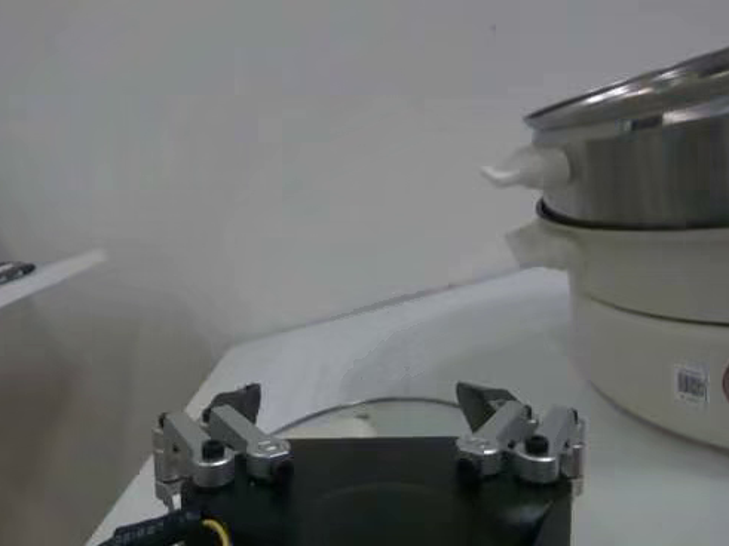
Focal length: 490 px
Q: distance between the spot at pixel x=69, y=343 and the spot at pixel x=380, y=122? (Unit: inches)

roughly 24.8 in

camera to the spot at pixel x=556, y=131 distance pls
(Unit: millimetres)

The camera is 328 mm from the spot at pixel x=556, y=131.

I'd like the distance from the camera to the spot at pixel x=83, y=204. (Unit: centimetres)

The depth is 72.8 cm.

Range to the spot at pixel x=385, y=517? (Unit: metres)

About 0.134 m from the camera.

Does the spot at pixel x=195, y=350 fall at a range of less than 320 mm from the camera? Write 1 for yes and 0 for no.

0

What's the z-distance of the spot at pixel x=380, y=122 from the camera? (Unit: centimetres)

Around 67.5 cm.

